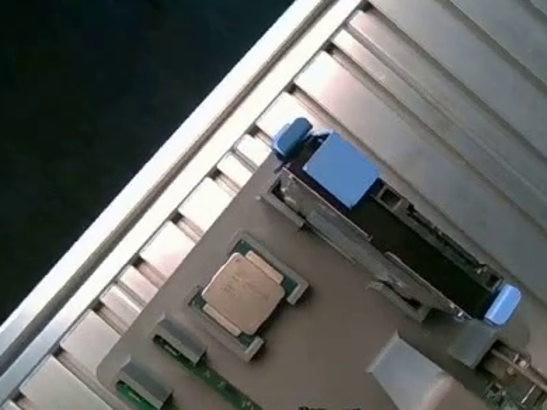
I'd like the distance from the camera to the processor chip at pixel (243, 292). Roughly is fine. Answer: 36 cm
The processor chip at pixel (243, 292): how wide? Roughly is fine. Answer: 4 cm
